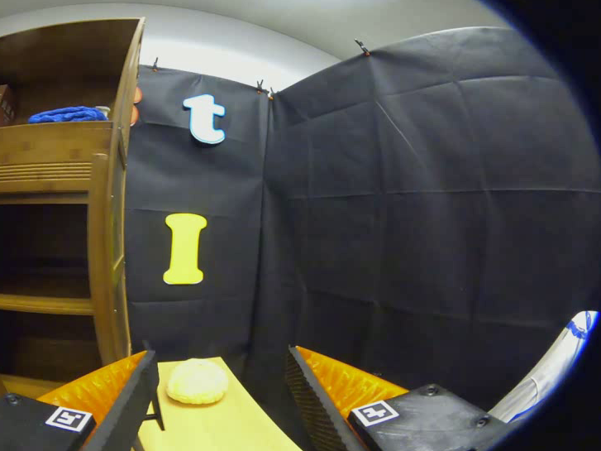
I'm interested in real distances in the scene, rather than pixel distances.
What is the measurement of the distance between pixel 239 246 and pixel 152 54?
3.864 feet

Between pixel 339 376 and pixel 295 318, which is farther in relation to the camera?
pixel 295 318

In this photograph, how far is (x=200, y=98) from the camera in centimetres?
104.1

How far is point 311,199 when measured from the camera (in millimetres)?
1020

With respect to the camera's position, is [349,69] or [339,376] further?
[349,69]

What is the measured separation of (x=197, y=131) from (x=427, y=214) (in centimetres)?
95.7

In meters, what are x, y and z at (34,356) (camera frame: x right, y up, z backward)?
(-0.712, -0.443, -0.367)

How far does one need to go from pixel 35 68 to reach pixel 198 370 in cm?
113.6

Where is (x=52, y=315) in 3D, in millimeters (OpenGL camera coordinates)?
(-730, -326, -494)

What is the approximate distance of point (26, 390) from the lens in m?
0.23

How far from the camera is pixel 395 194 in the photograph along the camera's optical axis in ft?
2.52

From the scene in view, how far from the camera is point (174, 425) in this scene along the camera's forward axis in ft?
1.14

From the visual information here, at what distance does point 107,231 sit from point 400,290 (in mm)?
724

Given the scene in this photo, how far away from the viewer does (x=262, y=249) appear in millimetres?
1135

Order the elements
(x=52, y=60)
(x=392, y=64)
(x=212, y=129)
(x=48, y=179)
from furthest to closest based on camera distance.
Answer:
(x=212, y=129)
(x=392, y=64)
(x=52, y=60)
(x=48, y=179)

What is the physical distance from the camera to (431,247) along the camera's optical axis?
66.5 centimetres

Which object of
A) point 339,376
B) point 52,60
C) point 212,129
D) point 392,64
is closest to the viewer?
point 339,376

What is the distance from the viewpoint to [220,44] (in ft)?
3.87

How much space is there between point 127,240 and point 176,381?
0.57 meters

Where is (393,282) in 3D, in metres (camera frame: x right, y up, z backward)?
(0.282, -0.178, -0.726)

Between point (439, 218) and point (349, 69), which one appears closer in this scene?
point (439, 218)

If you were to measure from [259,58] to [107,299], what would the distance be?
1.68 metres

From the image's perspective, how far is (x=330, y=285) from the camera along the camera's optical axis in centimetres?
88.2
